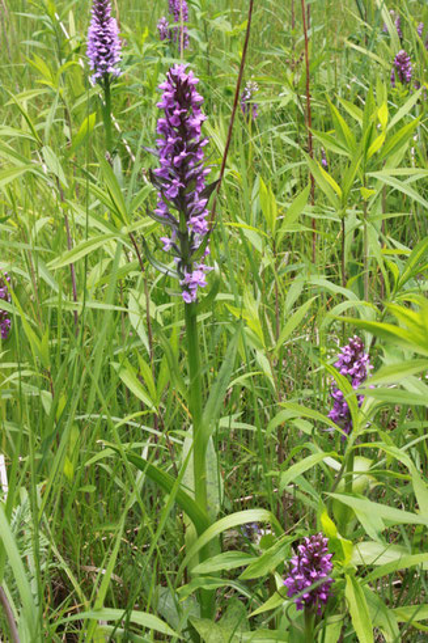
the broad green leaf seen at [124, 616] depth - 636 mm
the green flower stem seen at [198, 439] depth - 659 mm
